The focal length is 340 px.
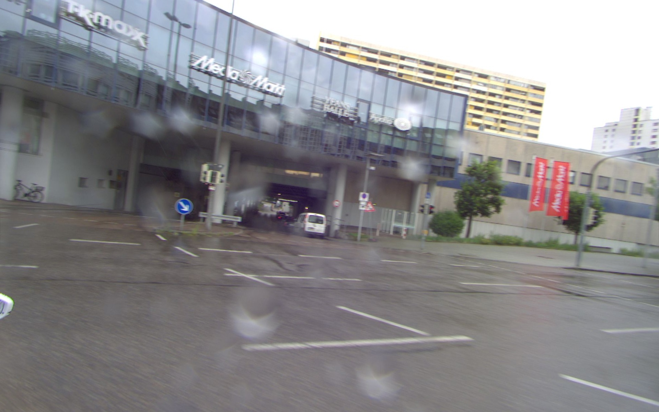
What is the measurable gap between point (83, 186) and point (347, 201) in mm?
22207

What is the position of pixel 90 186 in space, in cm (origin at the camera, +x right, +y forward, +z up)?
(-1743, 2449, 202)

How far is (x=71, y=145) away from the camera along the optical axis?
71.6 ft

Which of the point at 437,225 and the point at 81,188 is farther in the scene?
the point at 437,225

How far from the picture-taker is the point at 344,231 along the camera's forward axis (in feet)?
97.2

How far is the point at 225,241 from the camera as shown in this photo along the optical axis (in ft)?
43.4

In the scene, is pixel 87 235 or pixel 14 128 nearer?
pixel 87 235

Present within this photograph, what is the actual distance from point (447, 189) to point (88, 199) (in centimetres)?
3257

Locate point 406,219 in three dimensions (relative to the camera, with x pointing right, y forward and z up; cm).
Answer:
(761, 3388, -43)

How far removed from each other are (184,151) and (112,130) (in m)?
6.33

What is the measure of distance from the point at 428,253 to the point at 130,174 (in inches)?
1055

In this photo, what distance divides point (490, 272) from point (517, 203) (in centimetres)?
3022

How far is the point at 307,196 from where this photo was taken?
146 ft

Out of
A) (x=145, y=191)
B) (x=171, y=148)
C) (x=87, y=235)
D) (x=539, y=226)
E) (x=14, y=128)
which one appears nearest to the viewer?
(x=87, y=235)

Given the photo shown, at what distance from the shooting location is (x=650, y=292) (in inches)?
465

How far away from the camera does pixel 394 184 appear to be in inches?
1408

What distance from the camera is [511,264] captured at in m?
16.6

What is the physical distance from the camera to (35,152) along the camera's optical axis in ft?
63.6

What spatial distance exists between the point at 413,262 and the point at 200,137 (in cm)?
1877

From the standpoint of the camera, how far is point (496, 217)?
38023 millimetres

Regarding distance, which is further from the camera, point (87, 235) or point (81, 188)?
point (81, 188)

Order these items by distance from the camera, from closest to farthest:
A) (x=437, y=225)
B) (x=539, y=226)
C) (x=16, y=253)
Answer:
(x=16, y=253)
(x=437, y=225)
(x=539, y=226)

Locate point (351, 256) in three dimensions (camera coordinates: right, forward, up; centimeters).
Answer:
(75, 1232, -146)
